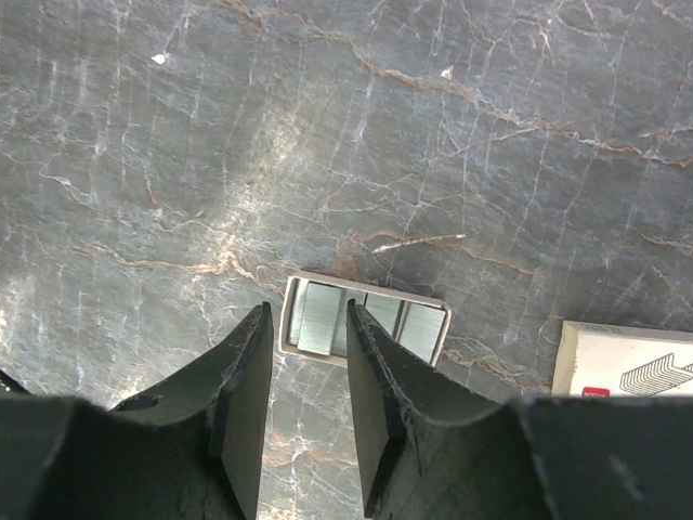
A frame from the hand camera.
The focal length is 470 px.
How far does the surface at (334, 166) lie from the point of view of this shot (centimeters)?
It's about 17.2 centimeters away.

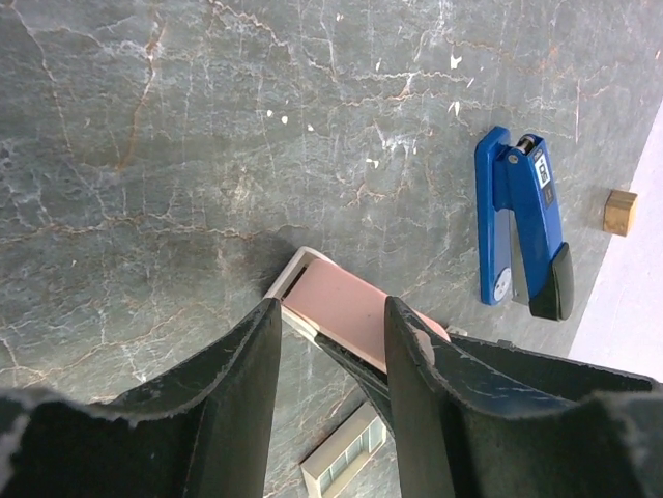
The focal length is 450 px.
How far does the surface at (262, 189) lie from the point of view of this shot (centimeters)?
It's about 16.8 centimeters away.

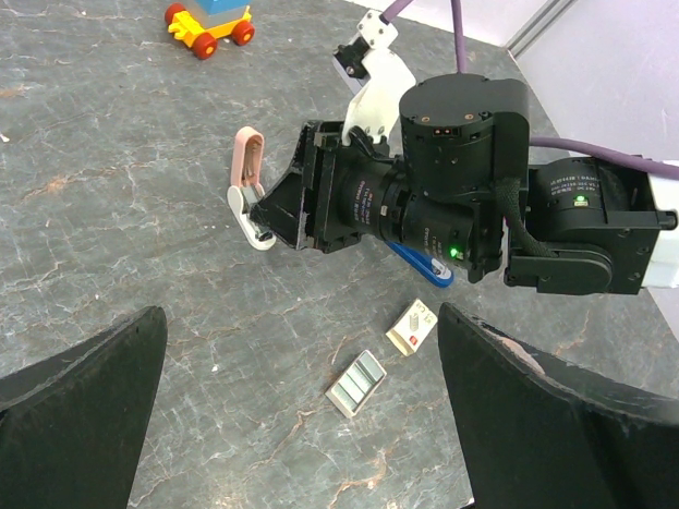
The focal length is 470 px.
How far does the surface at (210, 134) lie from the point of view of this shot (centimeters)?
It's about 47.9 centimeters away.

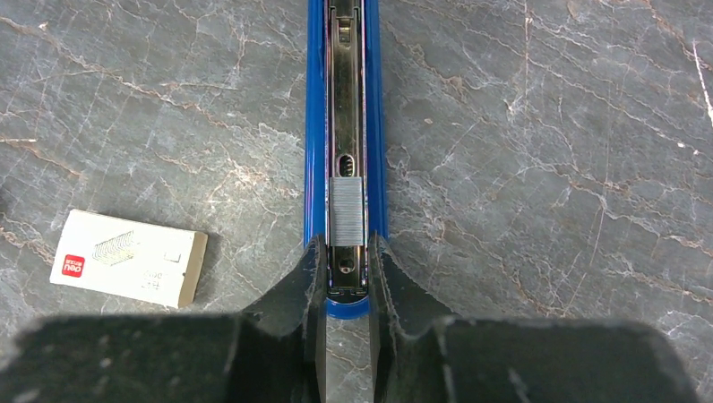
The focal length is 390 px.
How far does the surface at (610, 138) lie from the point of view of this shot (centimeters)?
It's about 17.5 centimeters away.

